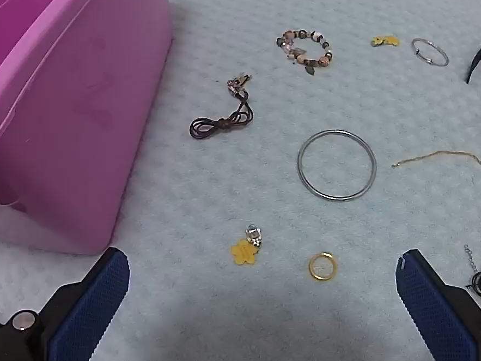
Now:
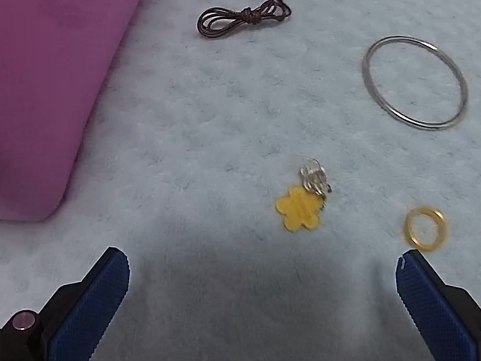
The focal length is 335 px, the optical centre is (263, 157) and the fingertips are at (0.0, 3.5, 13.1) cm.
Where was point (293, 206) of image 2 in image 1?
[240, 251]
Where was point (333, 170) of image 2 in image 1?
[267, 230]
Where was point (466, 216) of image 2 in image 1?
[355, 259]
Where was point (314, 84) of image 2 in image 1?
[262, 174]
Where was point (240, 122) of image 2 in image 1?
[214, 199]
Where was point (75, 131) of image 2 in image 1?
[115, 199]
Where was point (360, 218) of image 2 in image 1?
[281, 259]
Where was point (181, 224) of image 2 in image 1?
[178, 259]
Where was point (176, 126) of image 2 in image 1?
[177, 201]
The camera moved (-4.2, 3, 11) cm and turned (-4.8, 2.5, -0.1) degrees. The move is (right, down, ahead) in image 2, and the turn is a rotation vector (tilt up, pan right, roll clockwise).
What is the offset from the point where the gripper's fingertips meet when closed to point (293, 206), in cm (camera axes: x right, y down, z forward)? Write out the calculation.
Same point in image 1: (240, 251)
Lens distortion: small
Corrected for the turn = (240, 251) rotated by (4.8, -2.5, 0.1) degrees = (226, 222)
Shift in x = 226 - 293 = -67 px
Pixels from centre = 226 - 263 = -37 px
Depth = (focal length × move right - pixels from centre × move ahead) / shift = (335 × (-4.2) - (-37) × 11) / (-67) = (-1407 - (-407)) / (-67) = -1000 / (-67) = 14.9 cm
Right of the camera = (x - centre x) × depth / focal length = (293 - 263) × 14.9 / 335 = 1.3 cm
Down from the camera = (y - centre y) × depth / focal length = (206 - 157) × 14.9 / 335 = 2.2 cm
Offset = (right, down, depth) - fingertips = (1.3, 2.2, 14.9) - (0.0, 3.5, 13.1) = (1.3, -1.3, 1.8) cm
Between the fingers? no
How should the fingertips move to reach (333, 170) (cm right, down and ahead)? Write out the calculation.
Same point in image 1: (267, 230)
Lens distortion: small
Corrected for the turn = (267, 230) rotated by (4.8, -2.5, 0.1) degrees = (252, 201)
Shift in x = 252 - 333 = -81 px
Pixels from centre = 252 - 263 = -11 px
Depth = (focal length × move right - pixels from centre × move ahead) / shift = (335 × (-4.2) - (-11) × 11) / (-81) = (-1407 - (-121)) / (-81) = -1286 / (-81) = 15.9 cm
Right of the camera = (x - centre x) × depth / focal length = (333 - 263) × 15.9 / 335 = 3.3 cm
Down from the camera = (y - centre y) × depth / focal length = (170 - 157) × 15.9 / 335 = 0.6 cm
Offset = (right, down, depth) - fingertips = (3.3, 0.6, 15.9) - (0.0, 3.5, 13.1) = (3.3, -2.9, 2.8) cm
Between the fingers? no
